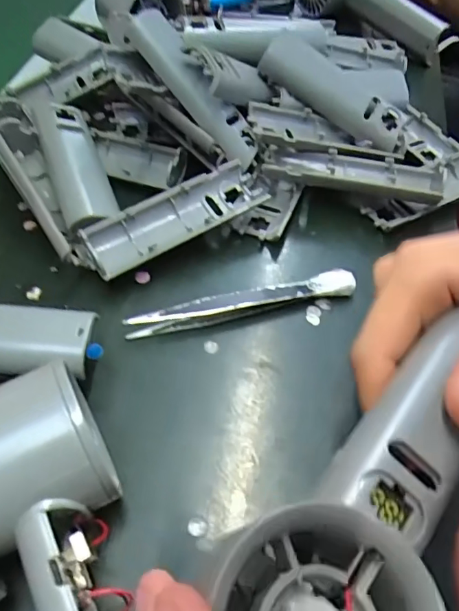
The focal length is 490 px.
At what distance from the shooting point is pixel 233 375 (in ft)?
0.787

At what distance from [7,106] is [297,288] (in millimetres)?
223

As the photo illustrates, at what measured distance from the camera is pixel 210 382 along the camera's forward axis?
0.779 ft

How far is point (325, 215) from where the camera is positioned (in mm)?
310

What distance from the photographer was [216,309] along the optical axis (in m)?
0.248

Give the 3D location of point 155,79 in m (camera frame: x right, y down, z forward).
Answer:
(-0.044, -0.136, 0.295)

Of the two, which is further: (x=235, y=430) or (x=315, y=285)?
(x=315, y=285)

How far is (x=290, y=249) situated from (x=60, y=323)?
0.141 meters

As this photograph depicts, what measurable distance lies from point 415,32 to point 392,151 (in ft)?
0.535

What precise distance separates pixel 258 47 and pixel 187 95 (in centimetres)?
9.5

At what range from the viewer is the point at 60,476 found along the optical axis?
0.163 m

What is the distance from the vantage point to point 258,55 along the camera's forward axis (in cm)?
35.6

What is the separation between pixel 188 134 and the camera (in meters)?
0.305

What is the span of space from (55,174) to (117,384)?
0.457 feet

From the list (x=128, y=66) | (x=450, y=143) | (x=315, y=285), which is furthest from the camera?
(x=450, y=143)

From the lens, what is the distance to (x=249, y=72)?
314 millimetres

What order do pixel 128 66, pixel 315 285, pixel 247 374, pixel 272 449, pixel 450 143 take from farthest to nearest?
1. pixel 450 143
2. pixel 128 66
3. pixel 315 285
4. pixel 247 374
5. pixel 272 449

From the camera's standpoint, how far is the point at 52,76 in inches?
13.68

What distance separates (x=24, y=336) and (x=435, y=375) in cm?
17.0

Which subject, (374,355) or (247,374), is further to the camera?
(247,374)

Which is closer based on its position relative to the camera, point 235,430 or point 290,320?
point 235,430

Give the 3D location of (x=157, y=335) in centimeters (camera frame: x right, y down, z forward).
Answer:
(-3.7, 1.5, 25.3)

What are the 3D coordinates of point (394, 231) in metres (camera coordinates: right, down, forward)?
(0.099, -0.044, 0.293)
